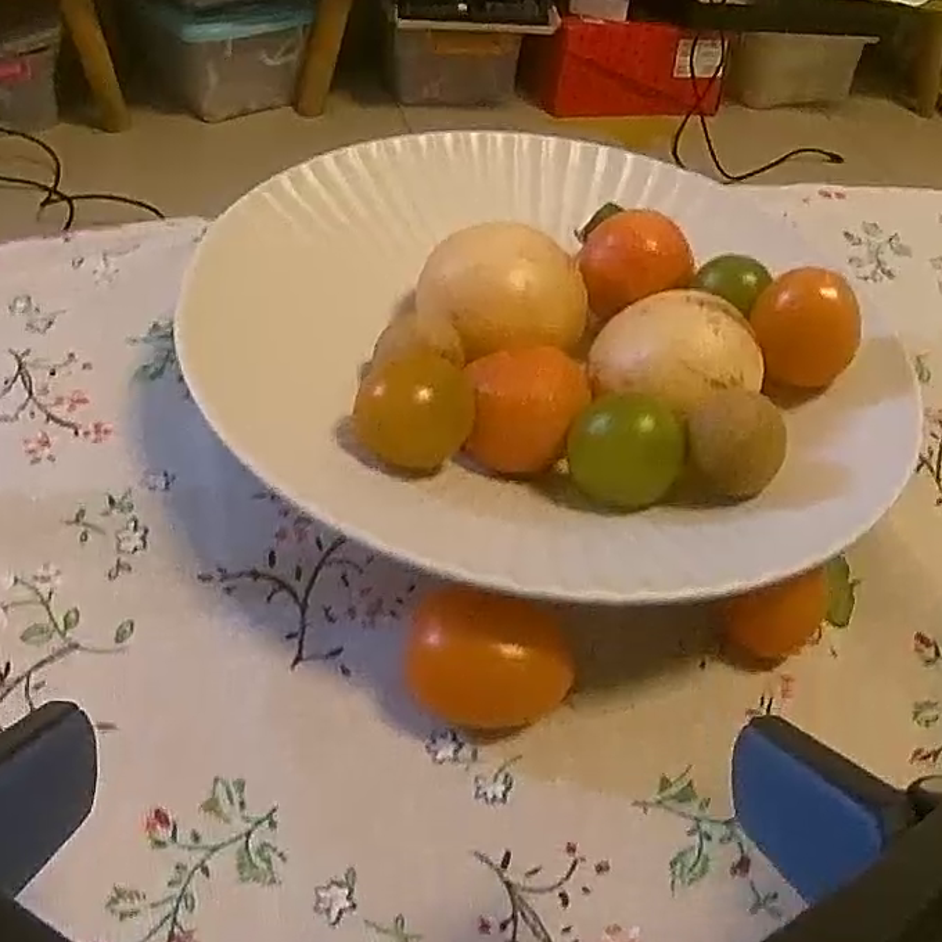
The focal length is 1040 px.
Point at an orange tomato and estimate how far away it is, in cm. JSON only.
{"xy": [488, 662], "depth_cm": 22.0}
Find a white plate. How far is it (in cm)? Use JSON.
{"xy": [310, 262], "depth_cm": 30.7}
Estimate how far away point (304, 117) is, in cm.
112.0
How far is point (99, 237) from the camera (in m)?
0.36
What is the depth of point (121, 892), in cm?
19.6
